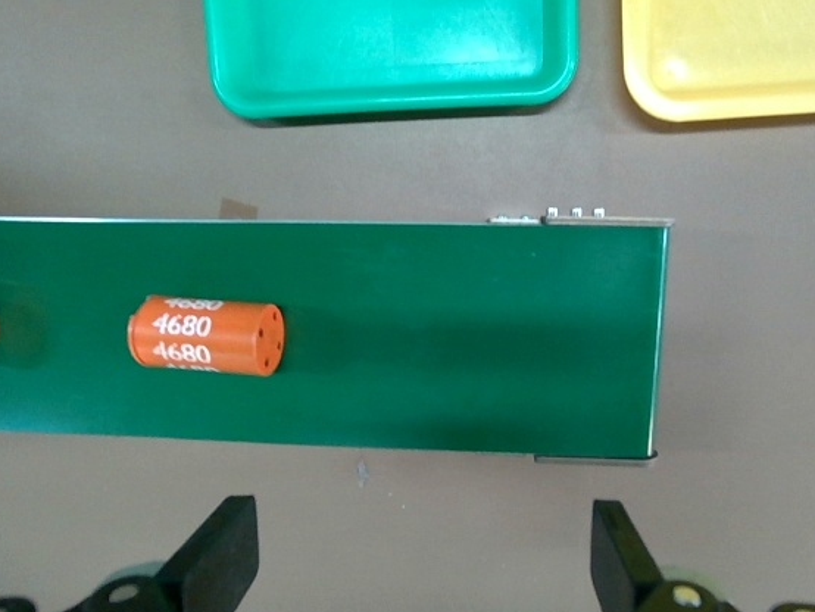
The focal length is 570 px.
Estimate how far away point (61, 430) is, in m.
0.396
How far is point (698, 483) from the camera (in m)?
0.444
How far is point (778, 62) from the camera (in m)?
0.386
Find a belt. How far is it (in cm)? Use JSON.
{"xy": [436, 333], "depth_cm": 36.5}
